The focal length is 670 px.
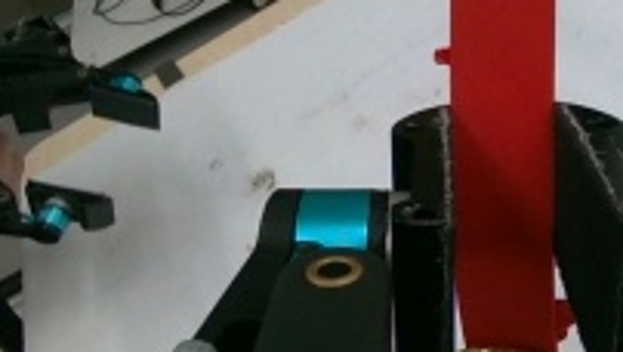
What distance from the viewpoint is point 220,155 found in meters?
0.489

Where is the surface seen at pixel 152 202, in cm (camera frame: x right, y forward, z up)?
(-10.5, 48.6, -1.7)

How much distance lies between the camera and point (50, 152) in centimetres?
63.2

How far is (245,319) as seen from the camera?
0.076 metres

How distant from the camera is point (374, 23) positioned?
1.719 feet

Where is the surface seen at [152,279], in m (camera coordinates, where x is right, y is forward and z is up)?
(-0.092, 0.429, -0.061)

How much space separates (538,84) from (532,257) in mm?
28

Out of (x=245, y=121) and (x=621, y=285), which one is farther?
(x=245, y=121)

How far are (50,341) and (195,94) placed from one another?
0.715 feet

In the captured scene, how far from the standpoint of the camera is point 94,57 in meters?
2.078

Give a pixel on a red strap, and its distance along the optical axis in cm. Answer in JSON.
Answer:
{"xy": [501, 63], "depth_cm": 9.4}

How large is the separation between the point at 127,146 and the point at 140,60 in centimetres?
152.2

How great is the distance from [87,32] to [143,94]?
1.966 m

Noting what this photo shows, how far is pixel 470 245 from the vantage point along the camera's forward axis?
0.104m

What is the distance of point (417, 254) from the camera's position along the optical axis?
2.91 inches

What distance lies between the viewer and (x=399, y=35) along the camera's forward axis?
49.7 centimetres

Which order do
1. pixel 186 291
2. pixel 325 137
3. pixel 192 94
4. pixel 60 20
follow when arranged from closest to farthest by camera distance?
1. pixel 186 291
2. pixel 325 137
3. pixel 192 94
4. pixel 60 20

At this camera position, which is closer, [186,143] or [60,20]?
[186,143]
